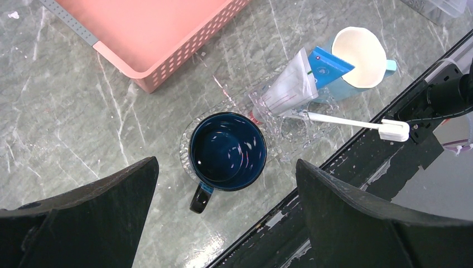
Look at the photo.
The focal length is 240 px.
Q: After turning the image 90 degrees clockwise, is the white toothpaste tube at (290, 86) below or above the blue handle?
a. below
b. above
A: b
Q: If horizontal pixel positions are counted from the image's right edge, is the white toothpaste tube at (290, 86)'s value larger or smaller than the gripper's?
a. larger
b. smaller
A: b
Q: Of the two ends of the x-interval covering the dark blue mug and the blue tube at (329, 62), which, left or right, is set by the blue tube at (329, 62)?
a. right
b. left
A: a
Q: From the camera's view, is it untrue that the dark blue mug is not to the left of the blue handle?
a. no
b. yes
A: b
